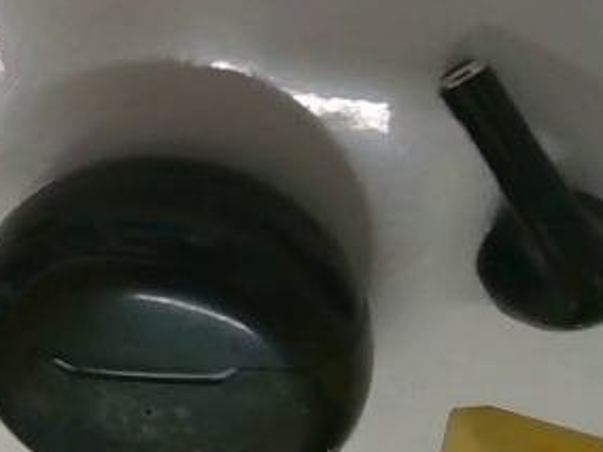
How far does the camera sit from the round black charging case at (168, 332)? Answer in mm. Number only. 91
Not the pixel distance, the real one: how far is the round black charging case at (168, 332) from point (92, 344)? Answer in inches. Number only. 0.4
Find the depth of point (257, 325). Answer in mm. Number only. 90
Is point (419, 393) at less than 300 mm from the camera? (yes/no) Yes.
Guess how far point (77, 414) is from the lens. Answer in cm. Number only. 10.1
